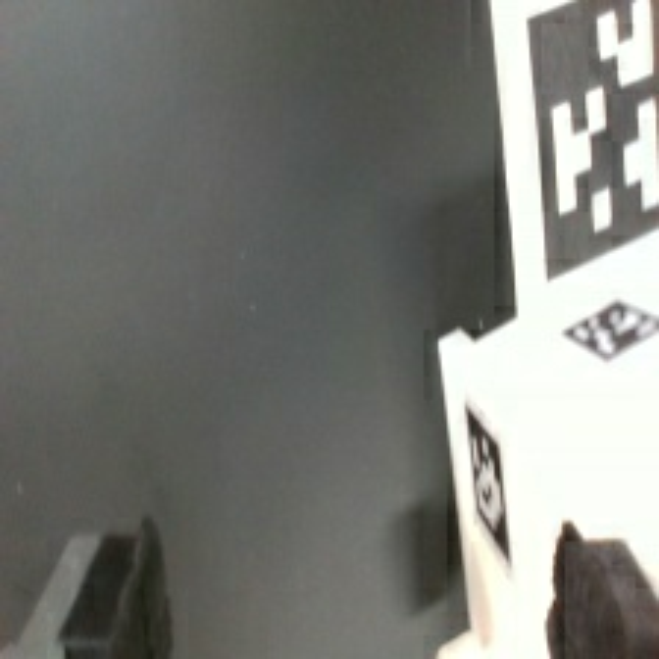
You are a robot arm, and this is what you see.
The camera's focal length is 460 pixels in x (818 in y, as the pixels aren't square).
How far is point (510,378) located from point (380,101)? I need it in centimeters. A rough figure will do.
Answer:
6
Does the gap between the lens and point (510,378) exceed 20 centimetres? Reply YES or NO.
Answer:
NO
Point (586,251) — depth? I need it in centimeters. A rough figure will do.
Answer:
16
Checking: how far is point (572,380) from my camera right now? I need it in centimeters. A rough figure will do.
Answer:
12
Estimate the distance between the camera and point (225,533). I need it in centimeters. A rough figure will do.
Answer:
15
